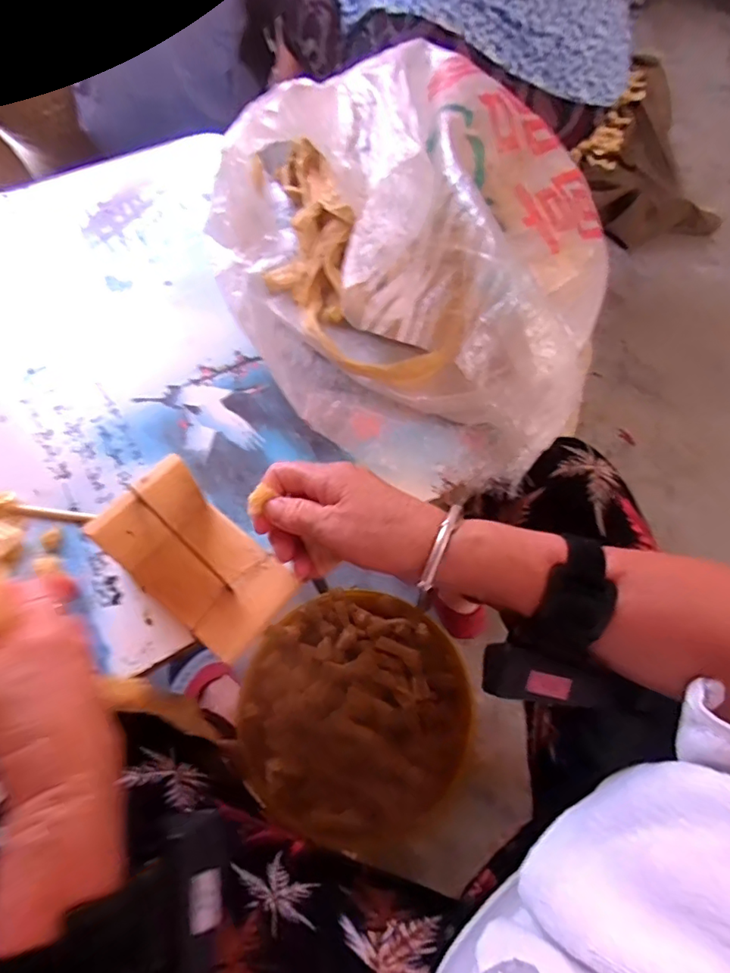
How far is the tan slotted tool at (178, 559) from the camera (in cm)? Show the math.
Edge pixels: (129, 489), (266, 628)
True size parallel to the image plane ~ 13.0 cm
Size in pixels = sqrt((266 - 129)**2 + (628 - 489)**2) = 195 px
Focal length ~ 530 px
Distance = focal length * true size / size in pixels = 530 * 13.0 / 195 = 35.3 cm
